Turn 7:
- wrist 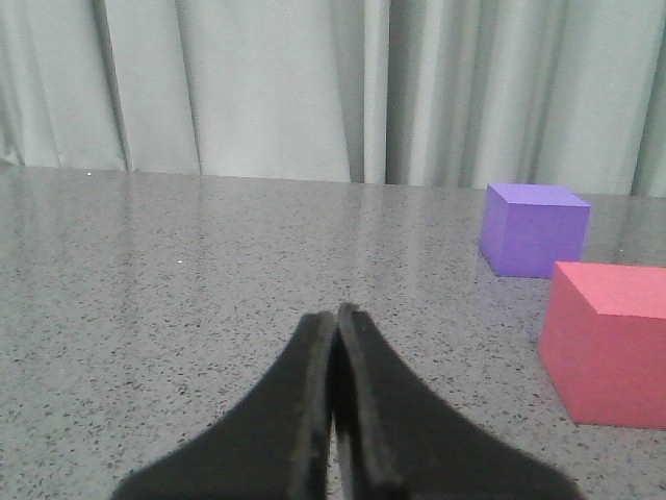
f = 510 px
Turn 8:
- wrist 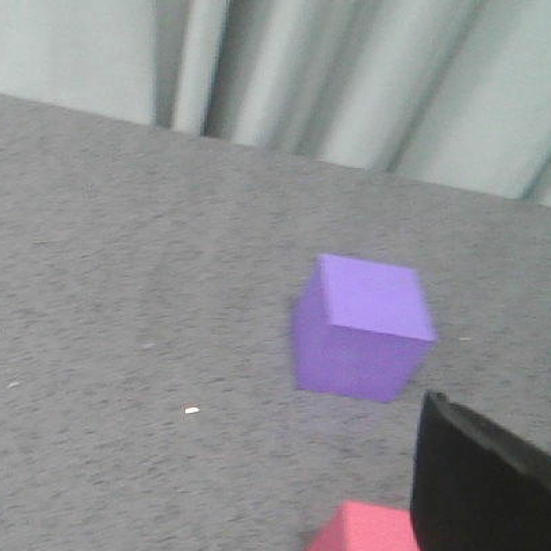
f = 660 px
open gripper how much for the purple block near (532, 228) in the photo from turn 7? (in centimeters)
8.0 cm

